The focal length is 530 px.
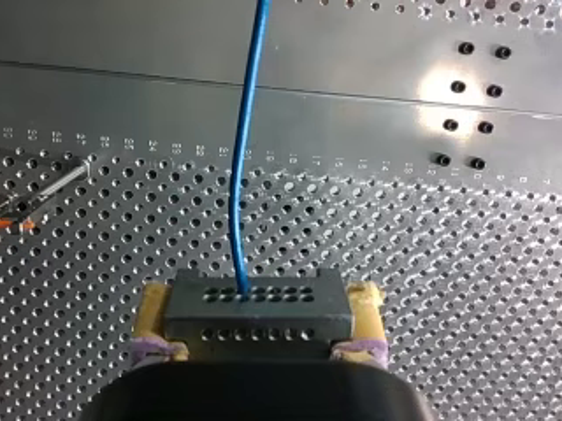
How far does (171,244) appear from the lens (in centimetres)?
47.0

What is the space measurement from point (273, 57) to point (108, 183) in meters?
0.171

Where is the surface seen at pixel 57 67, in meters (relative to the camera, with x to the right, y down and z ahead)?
(-0.176, -0.113, 0.412)

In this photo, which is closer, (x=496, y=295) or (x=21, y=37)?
(x=21, y=37)

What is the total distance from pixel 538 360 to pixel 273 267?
27.3cm

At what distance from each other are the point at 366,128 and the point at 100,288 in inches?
10.68

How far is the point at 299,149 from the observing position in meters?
0.443

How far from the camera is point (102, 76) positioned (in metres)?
0.414

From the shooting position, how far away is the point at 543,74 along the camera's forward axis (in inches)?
17.48

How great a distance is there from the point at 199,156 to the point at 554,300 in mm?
350

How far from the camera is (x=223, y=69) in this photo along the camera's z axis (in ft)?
1.378

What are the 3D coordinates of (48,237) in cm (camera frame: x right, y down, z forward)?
(-20.4, 2.4, 45.3)

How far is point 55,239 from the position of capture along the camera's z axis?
0.454 meters

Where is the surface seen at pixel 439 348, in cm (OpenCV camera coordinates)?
(15.0, 13.1, 50.9)

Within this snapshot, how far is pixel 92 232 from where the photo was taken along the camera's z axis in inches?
17.81

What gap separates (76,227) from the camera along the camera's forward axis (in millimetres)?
449

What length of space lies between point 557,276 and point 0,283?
0.503 meters

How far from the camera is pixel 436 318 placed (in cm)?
49.9

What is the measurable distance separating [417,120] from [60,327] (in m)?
0.364
